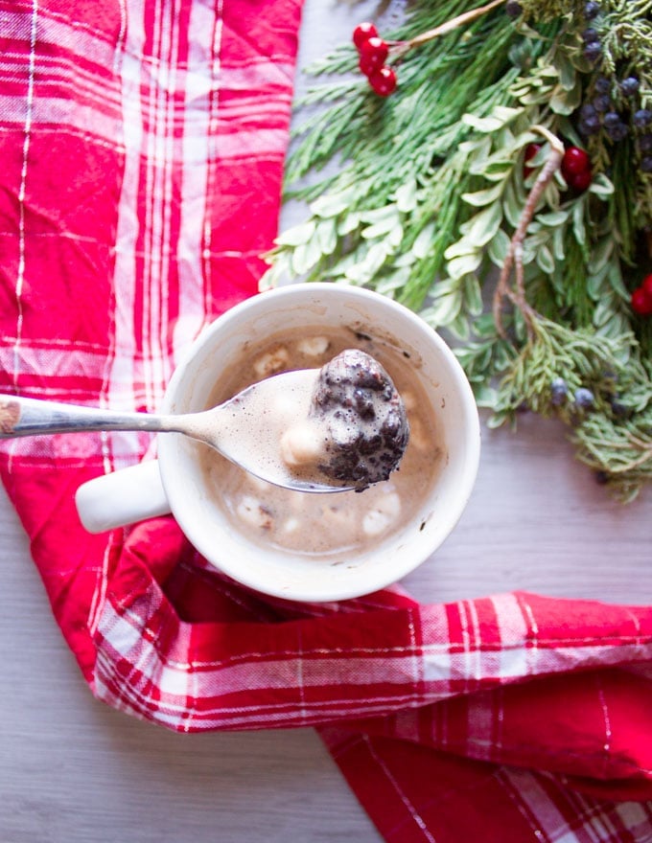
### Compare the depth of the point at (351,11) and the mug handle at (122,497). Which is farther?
The point at (351,11)

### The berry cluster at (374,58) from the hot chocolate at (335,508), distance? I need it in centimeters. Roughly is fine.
About 15 cm

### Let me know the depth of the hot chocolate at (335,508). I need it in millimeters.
About 408 mm

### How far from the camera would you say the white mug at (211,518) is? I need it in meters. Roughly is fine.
About 0.40 m

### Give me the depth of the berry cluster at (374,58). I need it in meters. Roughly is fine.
About 0.42 m

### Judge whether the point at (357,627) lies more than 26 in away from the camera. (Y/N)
N

